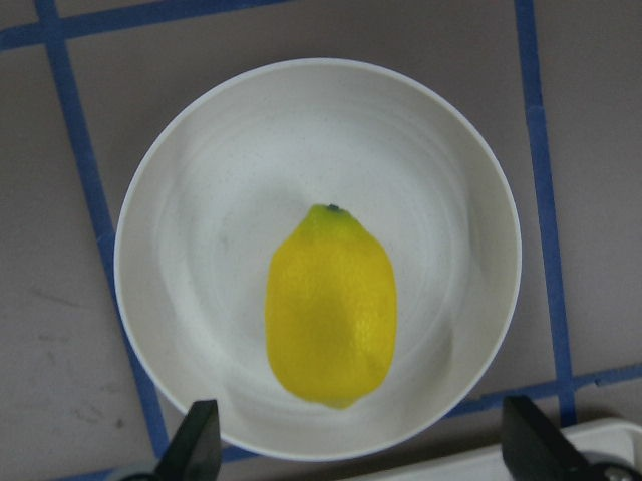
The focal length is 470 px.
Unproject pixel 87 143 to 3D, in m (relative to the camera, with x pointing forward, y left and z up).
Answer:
(0.236, 0.119, 0.049)

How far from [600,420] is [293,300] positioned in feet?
0.695

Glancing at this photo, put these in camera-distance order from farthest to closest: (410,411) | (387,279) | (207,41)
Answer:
(410,411)
(207,41)
(387,279)

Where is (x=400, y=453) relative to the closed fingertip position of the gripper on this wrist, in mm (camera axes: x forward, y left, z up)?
(117, -34, -69)

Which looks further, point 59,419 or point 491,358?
point 59,419

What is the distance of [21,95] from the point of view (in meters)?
0.230

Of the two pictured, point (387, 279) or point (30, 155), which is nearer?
point (387, 279)

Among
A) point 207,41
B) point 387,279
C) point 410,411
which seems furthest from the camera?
point 410,411

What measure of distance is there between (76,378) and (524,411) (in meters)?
0.232

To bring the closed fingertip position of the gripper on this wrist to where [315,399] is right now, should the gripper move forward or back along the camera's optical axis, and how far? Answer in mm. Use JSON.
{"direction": "forward", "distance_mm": 43}

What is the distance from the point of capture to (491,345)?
0.242m

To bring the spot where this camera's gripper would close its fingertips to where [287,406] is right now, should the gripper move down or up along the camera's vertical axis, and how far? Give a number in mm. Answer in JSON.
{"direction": "down", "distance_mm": 34}

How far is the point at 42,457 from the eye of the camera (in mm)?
263

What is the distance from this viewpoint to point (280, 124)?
23.5 centimetres

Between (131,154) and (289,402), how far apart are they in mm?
156

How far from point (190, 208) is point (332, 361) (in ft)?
0.351

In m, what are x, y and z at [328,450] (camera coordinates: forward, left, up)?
(0.247, -0.003, -0.111)

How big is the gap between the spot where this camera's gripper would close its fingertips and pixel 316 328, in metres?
0.041

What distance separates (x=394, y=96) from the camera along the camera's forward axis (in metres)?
0.226

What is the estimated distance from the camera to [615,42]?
0.244 m

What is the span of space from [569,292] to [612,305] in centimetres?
2.8

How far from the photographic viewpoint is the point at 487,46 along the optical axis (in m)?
0.240

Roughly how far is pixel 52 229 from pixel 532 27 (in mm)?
270

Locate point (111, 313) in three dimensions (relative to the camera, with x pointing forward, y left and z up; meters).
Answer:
(0.252, 0.114, -0.039)

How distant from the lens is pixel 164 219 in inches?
9.21

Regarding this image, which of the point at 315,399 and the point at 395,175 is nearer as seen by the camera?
the point at 315,399

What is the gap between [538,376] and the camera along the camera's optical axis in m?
0.274
